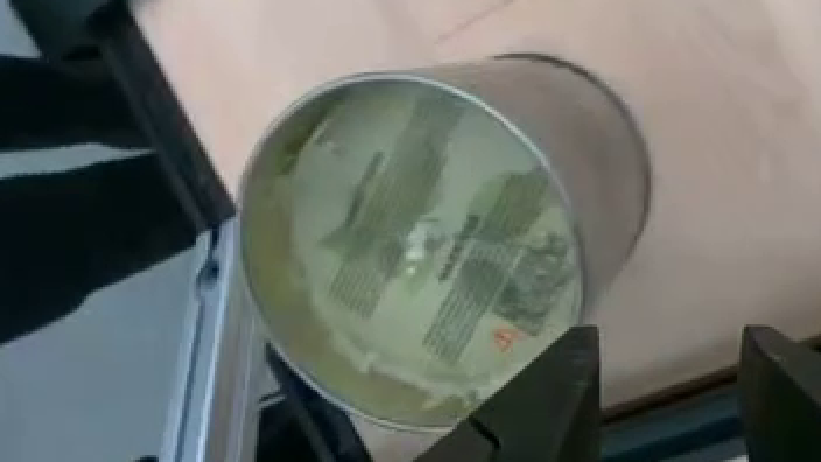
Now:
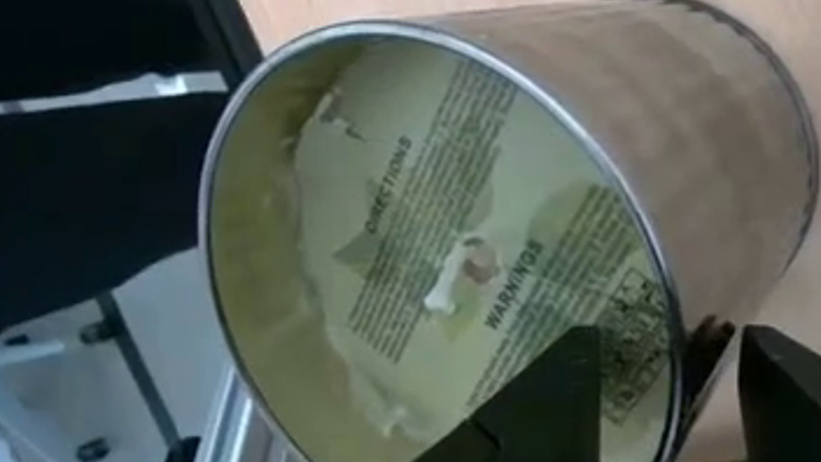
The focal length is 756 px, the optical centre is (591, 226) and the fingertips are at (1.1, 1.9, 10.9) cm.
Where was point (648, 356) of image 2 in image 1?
[555, 283]
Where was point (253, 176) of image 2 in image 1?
[269, 188]
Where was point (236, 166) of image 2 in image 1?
[261, 176]
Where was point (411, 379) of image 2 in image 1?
[380, 330]
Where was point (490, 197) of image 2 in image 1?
[441, 189]
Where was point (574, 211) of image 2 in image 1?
[500, 192]
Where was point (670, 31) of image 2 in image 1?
[552, 77]
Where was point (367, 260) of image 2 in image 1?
[345, 244]
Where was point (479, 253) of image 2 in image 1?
[434, 228]
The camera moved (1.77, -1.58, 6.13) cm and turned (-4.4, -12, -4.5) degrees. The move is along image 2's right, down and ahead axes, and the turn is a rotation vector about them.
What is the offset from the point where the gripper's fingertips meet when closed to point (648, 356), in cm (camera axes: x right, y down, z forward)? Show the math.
Same point in image 1: (555, 283)
Lens distortion: small
Corrected for the turn = (555, 283) rotated by (4.4, 12, 4.5) degrees = (712, 228)
Parallax in y = 228 - 356 = -128 px
Pixels from centre = 228 - 226 = 2 px
Depth = (focal length * move down - pixels from centre * move ahead) / parallax = (756 * (-1.58) - 2 * 6.13) / (-128) = (-1194.48 - 12.26) / (-128) = -1206.74 / (-128) = 9.4 cm
Right of the camera = (x - centre x) * depth / focal length = (648 - 591) * 9.4 / 756 = 0.7 cm
Down from the camera = (y - centre y) * depth / focal length = (356 - 226) * 9.4 / 756 = 1.6 cm
From the fingertips = (right, down, depth) - fingertips = (0.7, 1.6, 9.4) - (1.1, 1.9, 10.9) = (-0.4, -0.3, -1.5) cm
Between the fingers? yes
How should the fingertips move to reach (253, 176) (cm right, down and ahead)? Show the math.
Same point in image 1: (269, 188)
Lens distortion: small
Corrected for the turn = (269, 188) rotated by (4.4, 12, 4.5) degrees = (447, 116)
Parallax in x = 447 - 253 = 194 px
Pixels from centre = 447 - 591 = -144 px
Depth = (focal length * move right - pixels from centre * move ahead) / parallax = (756 * 1.77 - (-144) * 6.13) / 194 = (1338.12 - (-882.72)) / 194 = 2220.84 / 194 = 11.4 cm
Right of the camera = (x - centre x) * depth / focal length = (253 - 591) * 11.4 / 756 = -5.1 cm
Down from the camera = (y - centre y) * depth / focal length = (176 - 226) * 11.4 / 756 = -0.8 cm
From the fingertips = (right, down, depth) - fingertips = (-5.1, -0.8, 11.4) - (1.1, 1.9, 10.9) = (-6.2, -2.7, 0.5) cm
Between the fingers? no
